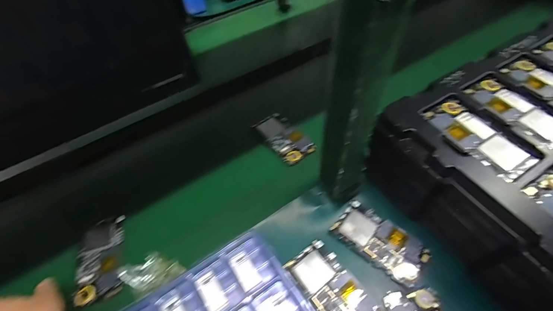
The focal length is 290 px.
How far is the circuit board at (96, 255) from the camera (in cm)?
42.2
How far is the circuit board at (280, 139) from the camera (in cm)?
54.6
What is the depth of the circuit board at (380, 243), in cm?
40.5
